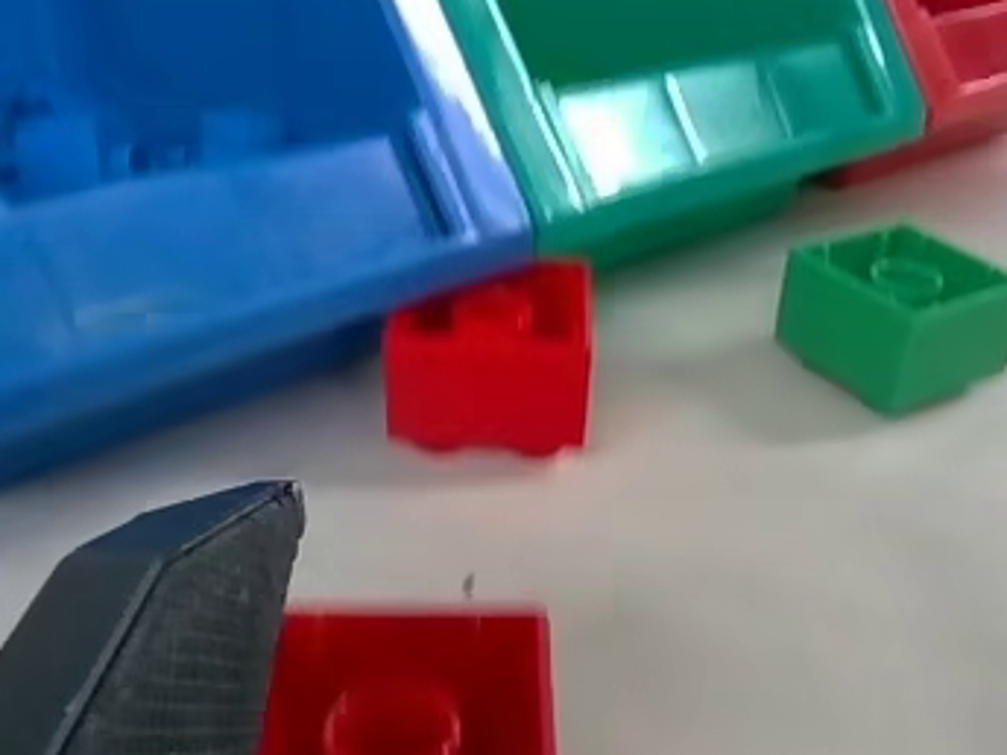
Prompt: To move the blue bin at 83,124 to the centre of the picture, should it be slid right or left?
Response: Right.

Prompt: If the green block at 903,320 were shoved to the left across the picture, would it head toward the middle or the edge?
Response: The middle.

